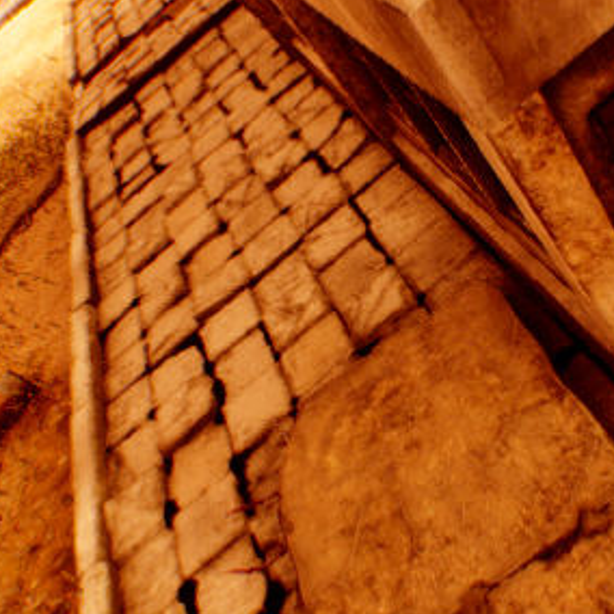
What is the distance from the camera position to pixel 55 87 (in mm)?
24067

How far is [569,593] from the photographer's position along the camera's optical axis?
154 inches

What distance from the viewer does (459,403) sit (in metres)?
5.29

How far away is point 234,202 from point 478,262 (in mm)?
5177

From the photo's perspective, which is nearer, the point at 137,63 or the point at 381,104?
the point at 381,104

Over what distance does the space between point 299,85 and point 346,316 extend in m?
6.04

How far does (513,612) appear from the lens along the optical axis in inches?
161

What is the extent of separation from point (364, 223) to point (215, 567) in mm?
4074

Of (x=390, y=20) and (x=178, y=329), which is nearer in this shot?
(x=390, y=20)

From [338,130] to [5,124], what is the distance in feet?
66.1

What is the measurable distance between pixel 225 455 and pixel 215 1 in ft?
45.7

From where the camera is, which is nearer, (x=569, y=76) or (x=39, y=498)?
(x=569, y=76)

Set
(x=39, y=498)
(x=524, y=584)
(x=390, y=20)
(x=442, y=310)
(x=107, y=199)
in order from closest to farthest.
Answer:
(x=390, y=20), (x=524, y=584), (x=442, y=310), (x=39, y=498), (x=107, y=199)

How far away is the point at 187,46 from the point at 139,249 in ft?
24.3

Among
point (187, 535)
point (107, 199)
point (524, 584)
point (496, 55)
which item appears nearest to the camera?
point (496, 55)

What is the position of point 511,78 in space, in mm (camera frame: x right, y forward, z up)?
(923, 2972, 1028)

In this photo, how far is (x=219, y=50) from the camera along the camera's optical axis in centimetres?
1546

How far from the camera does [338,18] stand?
15.1 feet

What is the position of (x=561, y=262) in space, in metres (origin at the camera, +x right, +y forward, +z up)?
(1.48, 3.82, 0.26)

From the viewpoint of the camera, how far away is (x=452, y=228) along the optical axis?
285 inches

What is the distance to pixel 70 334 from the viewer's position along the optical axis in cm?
1213

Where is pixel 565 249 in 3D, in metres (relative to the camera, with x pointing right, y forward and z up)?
(1.42, 3.60, 0.32)

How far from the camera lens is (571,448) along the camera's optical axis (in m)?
4.41
